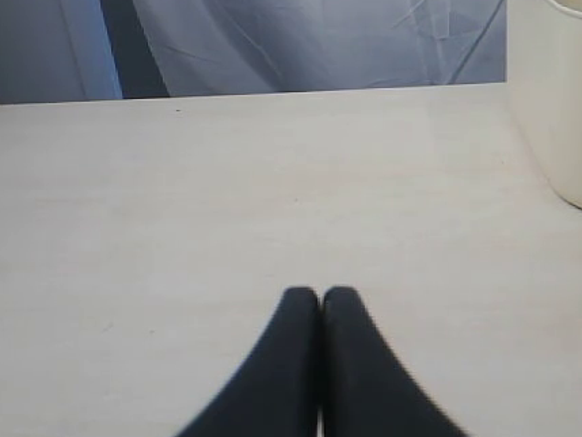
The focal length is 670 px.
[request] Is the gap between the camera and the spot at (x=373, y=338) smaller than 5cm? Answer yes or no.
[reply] No.
